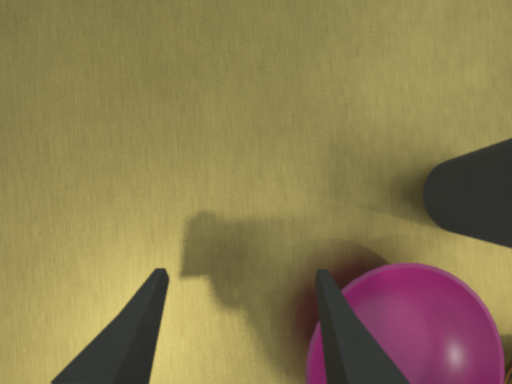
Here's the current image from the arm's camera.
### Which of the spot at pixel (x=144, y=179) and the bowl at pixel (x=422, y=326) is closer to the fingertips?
spot at pixel (x=144, y=179)

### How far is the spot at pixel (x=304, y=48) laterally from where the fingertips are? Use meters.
0.042 to the right

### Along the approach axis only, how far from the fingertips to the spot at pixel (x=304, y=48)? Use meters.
0.150

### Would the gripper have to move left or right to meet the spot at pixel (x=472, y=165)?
right

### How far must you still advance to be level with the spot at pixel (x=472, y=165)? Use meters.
0.061

